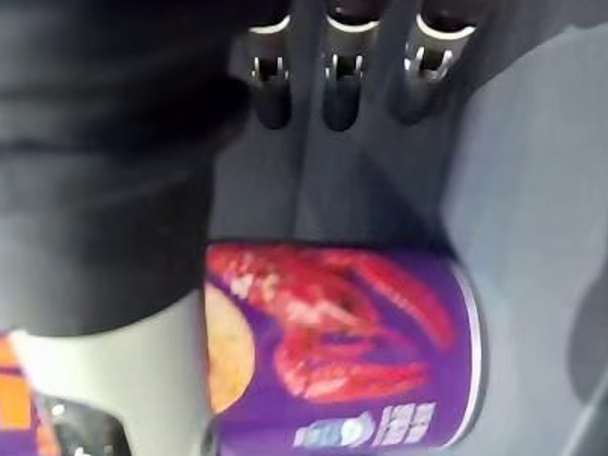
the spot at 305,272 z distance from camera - 14 cm
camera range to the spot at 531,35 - 13 cm
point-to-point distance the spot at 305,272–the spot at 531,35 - 9 cm
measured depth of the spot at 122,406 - 7 cm
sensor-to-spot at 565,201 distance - 12 cm
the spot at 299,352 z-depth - 13 cm
